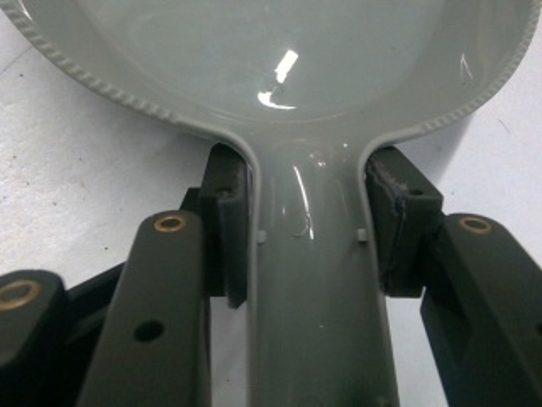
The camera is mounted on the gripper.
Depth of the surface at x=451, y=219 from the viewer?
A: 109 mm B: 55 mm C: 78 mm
C
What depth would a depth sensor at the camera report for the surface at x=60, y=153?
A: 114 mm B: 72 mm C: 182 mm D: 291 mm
A
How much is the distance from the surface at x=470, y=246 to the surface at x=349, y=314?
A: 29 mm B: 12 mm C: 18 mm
A
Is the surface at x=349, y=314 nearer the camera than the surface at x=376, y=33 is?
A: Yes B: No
A
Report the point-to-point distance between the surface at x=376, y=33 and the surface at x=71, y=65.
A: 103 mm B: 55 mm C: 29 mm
A
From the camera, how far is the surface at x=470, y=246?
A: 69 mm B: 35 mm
A
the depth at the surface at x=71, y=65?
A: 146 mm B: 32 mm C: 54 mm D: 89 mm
D
